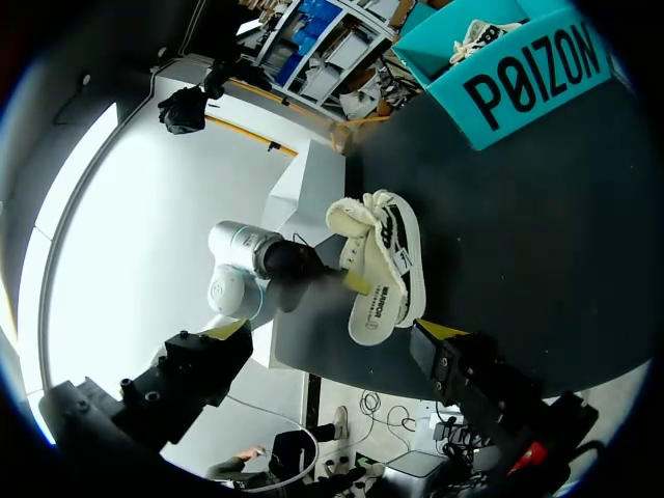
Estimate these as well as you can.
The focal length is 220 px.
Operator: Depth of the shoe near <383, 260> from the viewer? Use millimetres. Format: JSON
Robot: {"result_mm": 321}
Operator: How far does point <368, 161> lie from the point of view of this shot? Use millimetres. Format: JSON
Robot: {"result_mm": 577}
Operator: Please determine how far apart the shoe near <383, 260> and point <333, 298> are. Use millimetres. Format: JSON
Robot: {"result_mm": 245}
